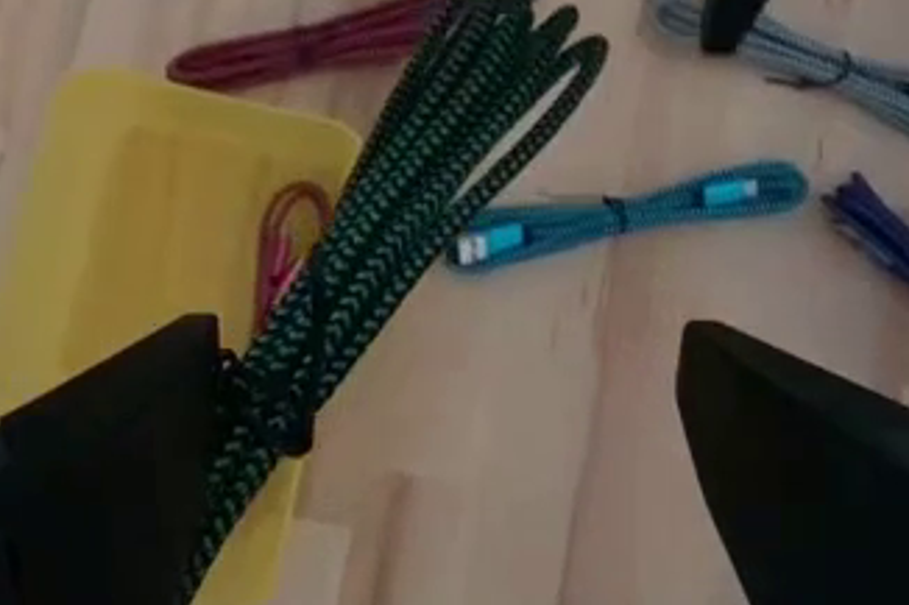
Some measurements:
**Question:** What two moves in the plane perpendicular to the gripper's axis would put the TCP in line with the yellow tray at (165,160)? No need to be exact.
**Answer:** left 110 mm, down 61 mm

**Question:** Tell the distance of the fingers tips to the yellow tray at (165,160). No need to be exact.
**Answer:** 317 mm

